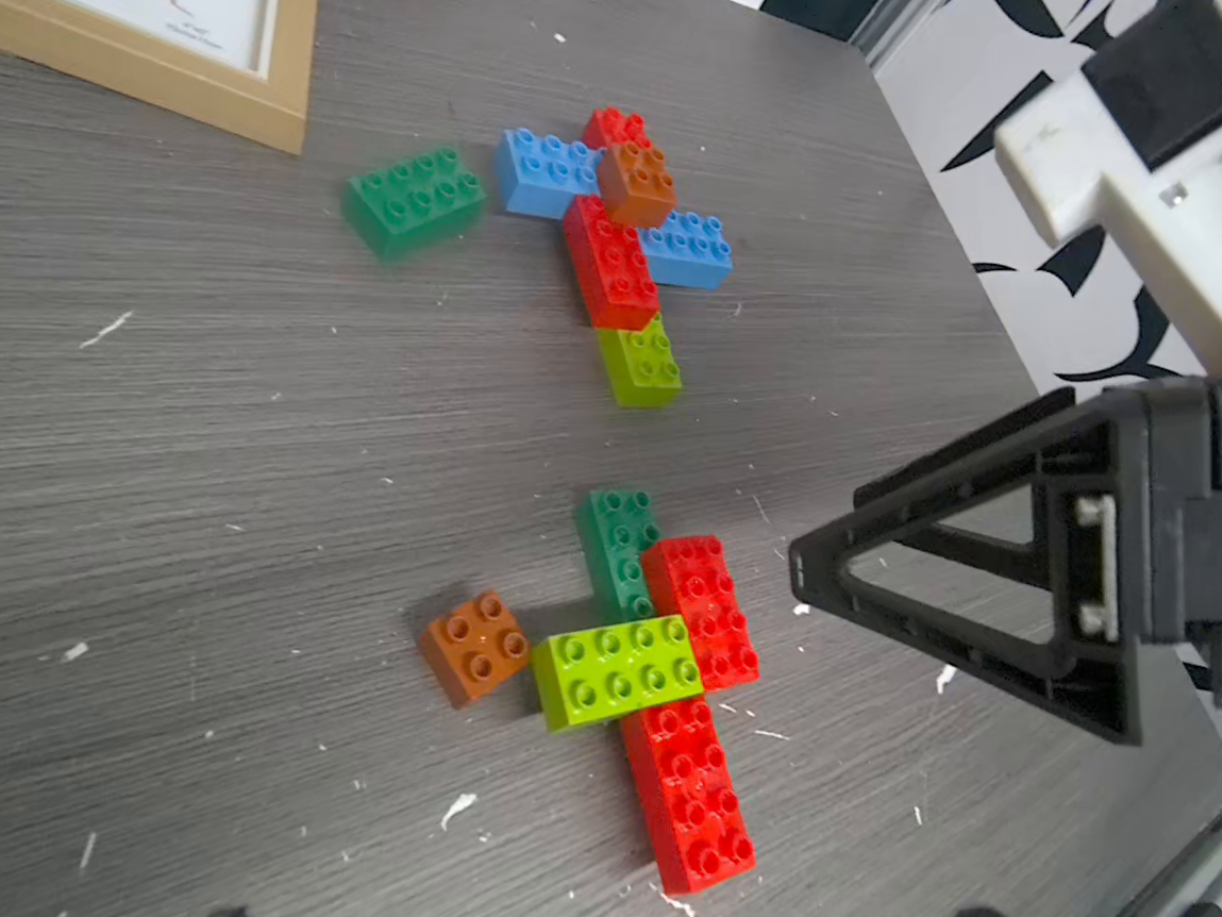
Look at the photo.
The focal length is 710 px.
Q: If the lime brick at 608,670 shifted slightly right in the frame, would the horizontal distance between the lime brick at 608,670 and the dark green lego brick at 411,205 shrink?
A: no
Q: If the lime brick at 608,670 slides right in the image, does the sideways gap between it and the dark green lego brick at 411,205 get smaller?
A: no
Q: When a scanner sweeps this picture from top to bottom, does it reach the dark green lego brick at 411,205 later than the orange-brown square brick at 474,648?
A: no
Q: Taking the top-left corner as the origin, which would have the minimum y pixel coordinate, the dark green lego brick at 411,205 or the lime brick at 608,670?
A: the dark green lego brick
